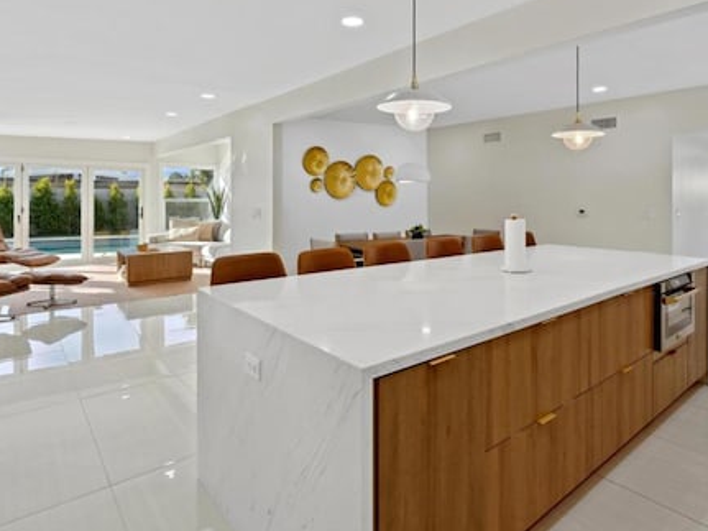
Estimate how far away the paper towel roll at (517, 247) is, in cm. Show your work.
Endpoints: (516, 215), (516, 273)
Physical size ≈ 32.6 cm
Apparent size = 273 - 215 = 58 px
Focal length ≈ 510 px
Depth = focal length · physical size / apparent size = 510 · 32.6 / 58 = 286.7 cm
